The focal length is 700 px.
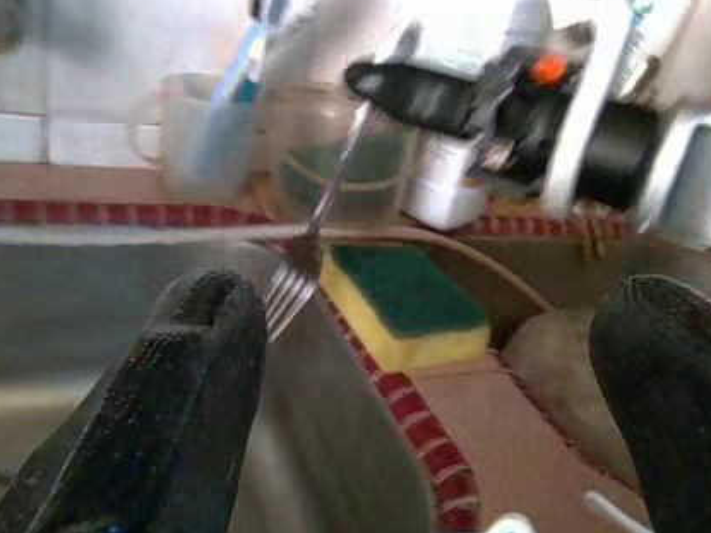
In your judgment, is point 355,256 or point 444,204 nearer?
point 355,256

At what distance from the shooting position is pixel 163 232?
0.460 m

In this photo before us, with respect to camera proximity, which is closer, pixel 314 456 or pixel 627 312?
pixel 627 312

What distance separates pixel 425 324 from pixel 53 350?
0.269 metres

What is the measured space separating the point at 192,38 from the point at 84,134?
0.347 feet

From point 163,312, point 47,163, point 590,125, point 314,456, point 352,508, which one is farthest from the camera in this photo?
point 47,163

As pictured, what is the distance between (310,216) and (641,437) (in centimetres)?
40.8

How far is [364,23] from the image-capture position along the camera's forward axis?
54.7 cm

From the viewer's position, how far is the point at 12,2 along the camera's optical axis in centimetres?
39.2

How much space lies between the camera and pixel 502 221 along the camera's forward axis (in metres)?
0.612

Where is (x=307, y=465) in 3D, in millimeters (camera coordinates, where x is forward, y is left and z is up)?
(448, 31, -129)

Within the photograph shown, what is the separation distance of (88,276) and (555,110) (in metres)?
0.327

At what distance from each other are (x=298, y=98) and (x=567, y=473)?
0.985 ft

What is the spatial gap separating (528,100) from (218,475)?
0.791ft

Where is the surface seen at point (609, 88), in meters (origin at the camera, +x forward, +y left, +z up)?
(0.268, -0.101, 0.071)

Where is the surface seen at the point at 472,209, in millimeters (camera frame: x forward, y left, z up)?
(569, -97, 47)

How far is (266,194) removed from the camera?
50.6cm

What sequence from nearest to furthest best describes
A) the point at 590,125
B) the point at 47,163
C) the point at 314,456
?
the point at 590,125 → the point at 314,456 → the point at 47,163

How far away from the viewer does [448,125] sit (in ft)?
1.022

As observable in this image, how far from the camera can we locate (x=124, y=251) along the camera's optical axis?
461 mm

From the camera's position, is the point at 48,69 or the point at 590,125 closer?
the point at 590,125

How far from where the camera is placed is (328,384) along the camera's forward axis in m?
0.428

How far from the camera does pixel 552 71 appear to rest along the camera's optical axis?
0.282 m
